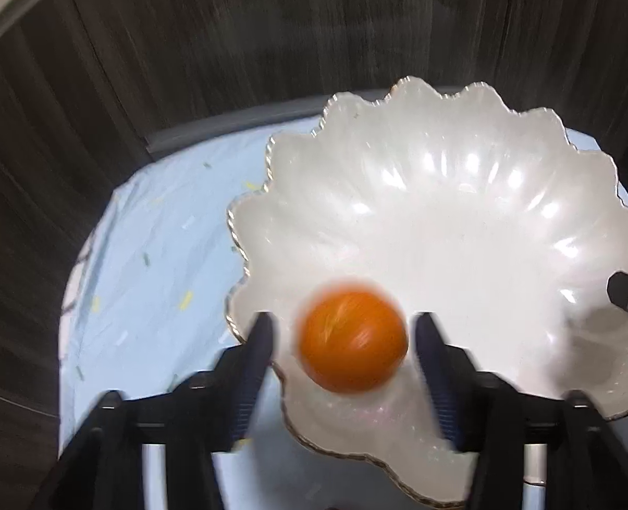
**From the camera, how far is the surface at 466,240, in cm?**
22.3

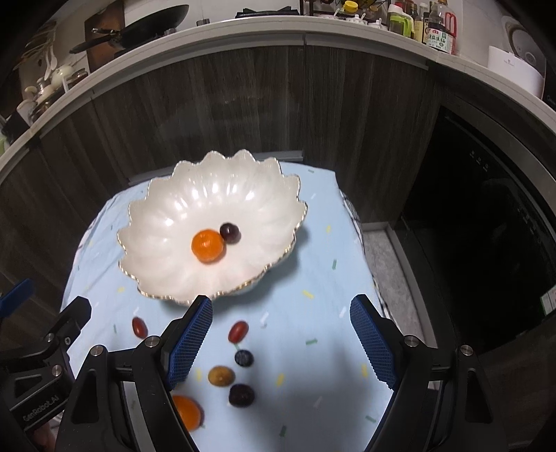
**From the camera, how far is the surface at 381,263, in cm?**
85.3

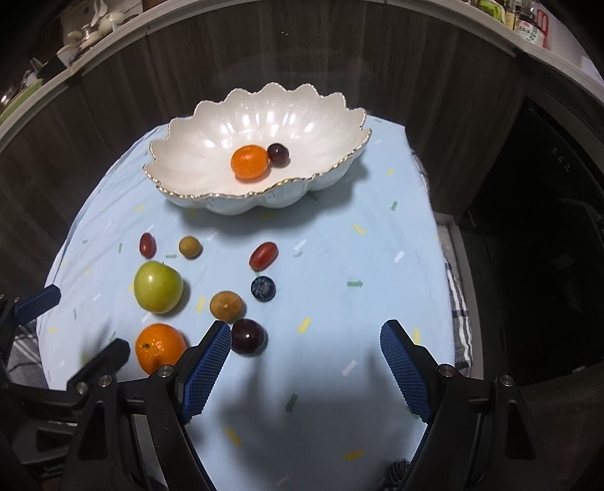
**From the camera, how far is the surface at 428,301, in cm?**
18.9

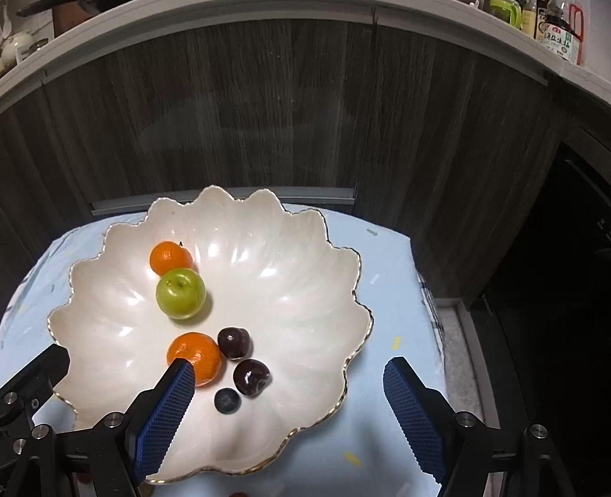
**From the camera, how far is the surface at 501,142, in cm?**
43.7

